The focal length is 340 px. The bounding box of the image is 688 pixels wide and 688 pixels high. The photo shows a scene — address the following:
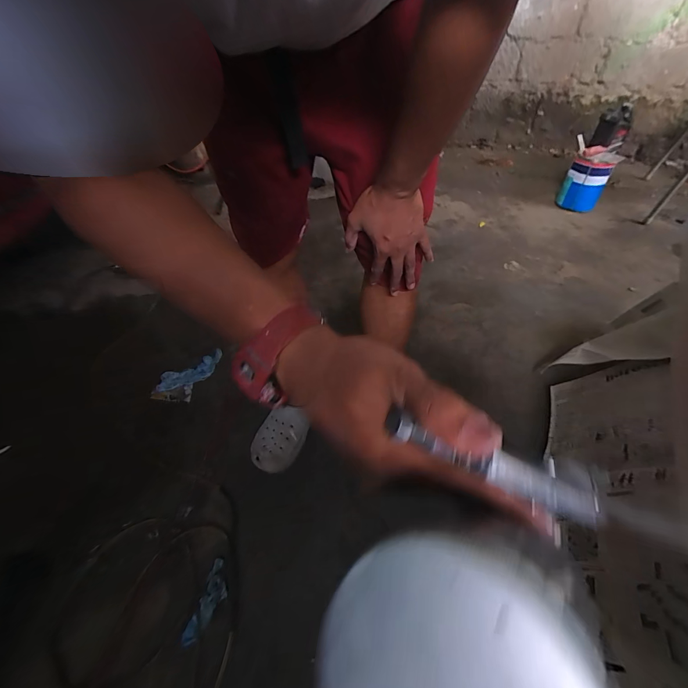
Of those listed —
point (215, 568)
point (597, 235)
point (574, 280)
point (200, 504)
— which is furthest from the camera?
point (597, 235)

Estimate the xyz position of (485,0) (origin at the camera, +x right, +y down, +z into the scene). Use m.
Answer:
(0.104, -0.252, 0.247)

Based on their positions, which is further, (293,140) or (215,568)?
(215,568)

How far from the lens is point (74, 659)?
0.608 m

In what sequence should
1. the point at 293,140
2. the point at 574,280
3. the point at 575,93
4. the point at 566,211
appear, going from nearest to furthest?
1. the point at 293,140
2. the point at 574,280
3. the point at 566,211
4. the point at 575,93

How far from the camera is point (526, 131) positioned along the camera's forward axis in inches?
85.85

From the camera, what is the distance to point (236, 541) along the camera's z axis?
2.264 ft

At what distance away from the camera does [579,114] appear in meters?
2.022

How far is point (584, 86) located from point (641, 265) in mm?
1426

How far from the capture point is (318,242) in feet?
5.171

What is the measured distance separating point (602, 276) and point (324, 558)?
1329 millimetres

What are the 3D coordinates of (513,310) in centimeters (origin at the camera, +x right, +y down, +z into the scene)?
(58.4, -11.7, 116.0)

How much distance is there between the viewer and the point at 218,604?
2.035 ft

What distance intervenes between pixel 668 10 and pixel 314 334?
2.657 metres

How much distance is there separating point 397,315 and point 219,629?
25.74 inches

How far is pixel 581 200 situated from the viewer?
1.537 meters

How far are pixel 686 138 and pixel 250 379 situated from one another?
9.196ft

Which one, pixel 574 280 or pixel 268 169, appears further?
pixel 574 280

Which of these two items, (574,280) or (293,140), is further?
(574,280)

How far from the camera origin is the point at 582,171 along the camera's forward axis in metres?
1.461

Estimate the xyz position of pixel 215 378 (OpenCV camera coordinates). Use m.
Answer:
(-0.386, 0.104, 1.008)

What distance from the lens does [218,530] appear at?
72.7 cm

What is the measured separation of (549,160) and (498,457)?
8.903 feet
